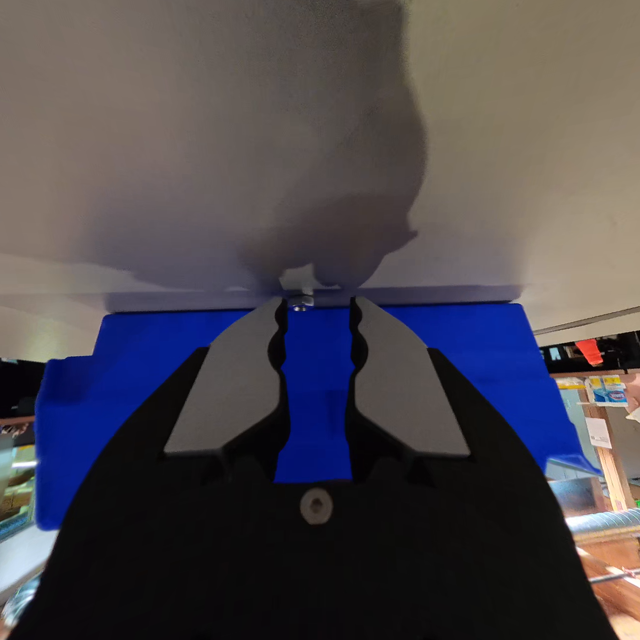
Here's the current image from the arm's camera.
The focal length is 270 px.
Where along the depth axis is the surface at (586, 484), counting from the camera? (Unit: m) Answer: 4.067 metres
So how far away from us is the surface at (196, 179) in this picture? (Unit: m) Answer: 0.066 metres
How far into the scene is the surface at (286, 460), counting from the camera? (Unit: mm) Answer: 134 millimetres
